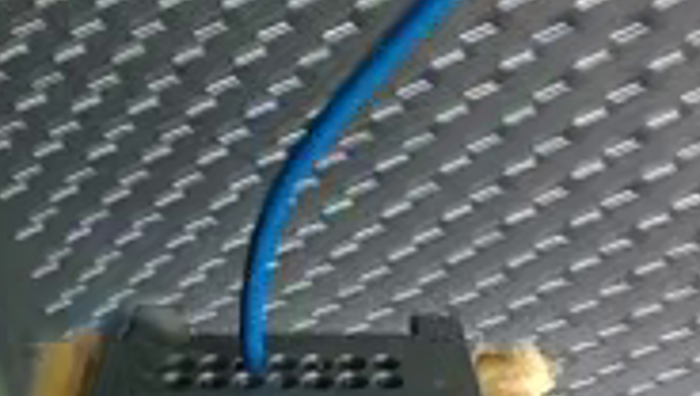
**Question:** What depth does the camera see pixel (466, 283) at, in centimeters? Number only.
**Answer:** 40.0

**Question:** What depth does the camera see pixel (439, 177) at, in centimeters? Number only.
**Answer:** 37.3

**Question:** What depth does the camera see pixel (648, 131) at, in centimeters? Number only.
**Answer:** 34.7

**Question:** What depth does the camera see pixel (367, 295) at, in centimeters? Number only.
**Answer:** 41.2

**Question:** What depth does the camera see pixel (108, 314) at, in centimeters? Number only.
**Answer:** 44.4

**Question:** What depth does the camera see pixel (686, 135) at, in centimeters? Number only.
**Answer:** 34.4

